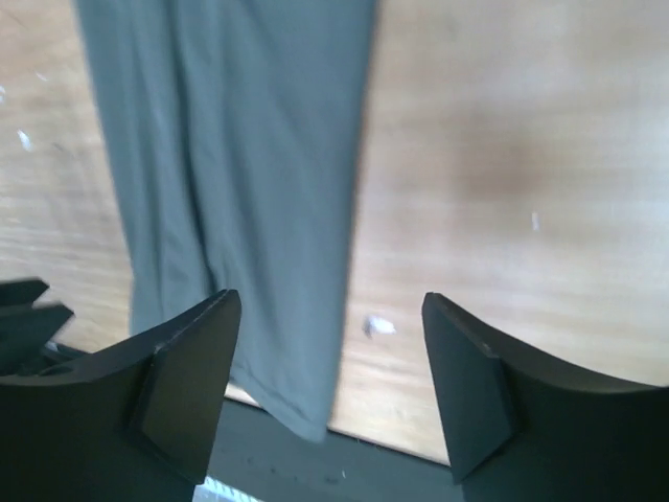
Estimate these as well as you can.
Which is farther away in this picture, the point at column 269, row 321 or the point at column 236, row 44?
the point at column 269, row 321
For this photo, is the point at column 254, row 354 or the point at column 636, row 448 closer to the camera?
the point at column 636, row 448
What is the Euclidean distance between the point at column 133, row 412 and the point at column 636, row 448 (mm)?
~77 mm
Given 200 mm, is the point at column 4, row 284 nearer the camera than that? (Y/N)
N
What's the extra depth of the point at column 51, row 267 beyond the point at column 133, row 412 (mm)?
~340 mm
